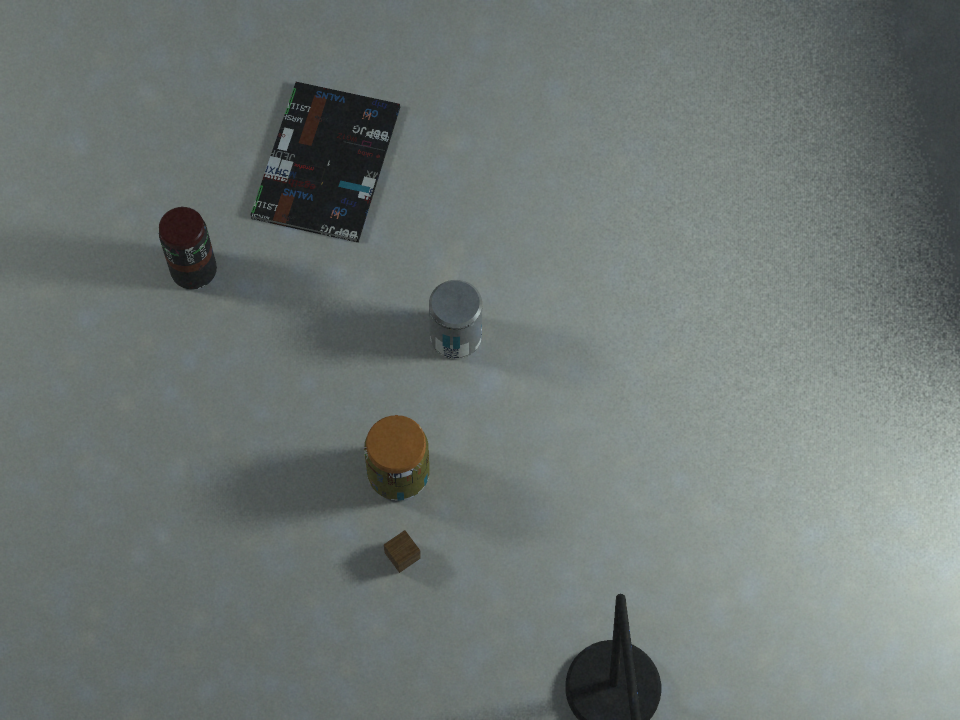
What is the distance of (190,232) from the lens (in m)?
2.539

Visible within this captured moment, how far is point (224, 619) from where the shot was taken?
2.448m

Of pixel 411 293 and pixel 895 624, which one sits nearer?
pixel 895 624

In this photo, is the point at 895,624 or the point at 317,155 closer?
the point at 895,624

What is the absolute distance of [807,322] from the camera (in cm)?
264.0

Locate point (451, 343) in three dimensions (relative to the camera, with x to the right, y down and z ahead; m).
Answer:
(-0.040, -0.023, 2.561)

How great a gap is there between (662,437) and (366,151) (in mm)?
623

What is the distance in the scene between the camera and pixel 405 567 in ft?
8.118

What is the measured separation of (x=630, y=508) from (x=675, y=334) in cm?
27.5

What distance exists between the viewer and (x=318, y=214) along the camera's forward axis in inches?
106.07

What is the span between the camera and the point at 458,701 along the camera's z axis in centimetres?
240.4

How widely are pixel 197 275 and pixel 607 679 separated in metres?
0.812

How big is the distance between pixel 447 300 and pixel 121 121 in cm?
62.0

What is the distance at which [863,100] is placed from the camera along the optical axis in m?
2.798

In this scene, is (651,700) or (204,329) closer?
(651,700)

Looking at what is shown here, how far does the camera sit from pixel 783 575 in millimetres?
2480

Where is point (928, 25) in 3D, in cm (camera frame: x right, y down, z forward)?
(69.8, -52.1, 285.7)
